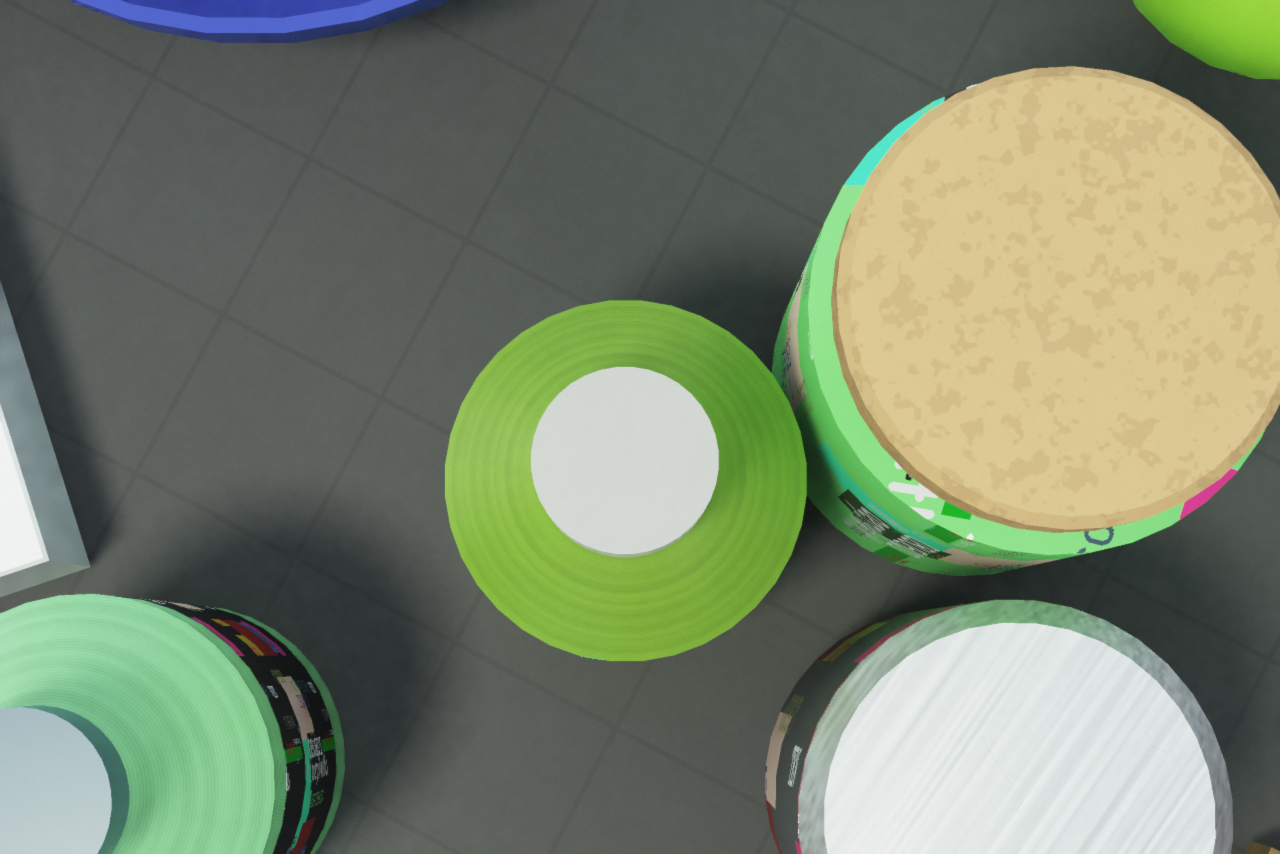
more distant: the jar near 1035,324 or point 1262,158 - point 1262,158
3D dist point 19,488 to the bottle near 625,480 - 0.157 m
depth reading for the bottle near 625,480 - 0.372 m
